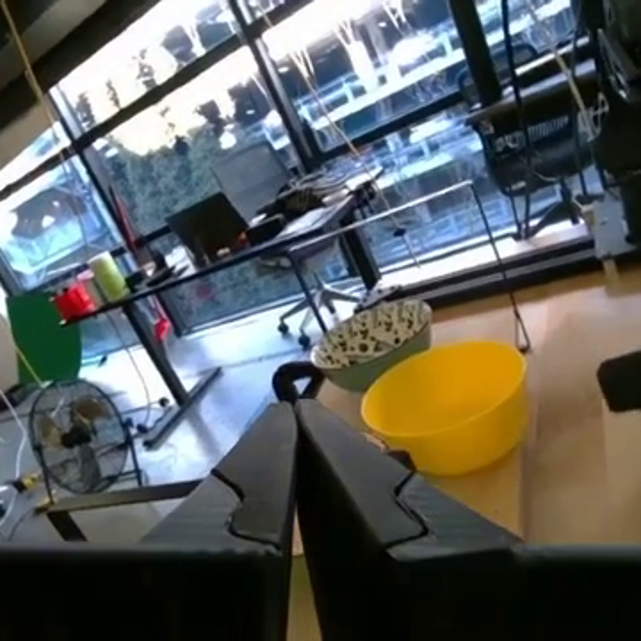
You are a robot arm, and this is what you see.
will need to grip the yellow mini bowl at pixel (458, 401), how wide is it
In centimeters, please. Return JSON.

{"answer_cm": 11.6}

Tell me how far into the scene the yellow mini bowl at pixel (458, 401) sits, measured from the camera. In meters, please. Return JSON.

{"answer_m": 0.444}

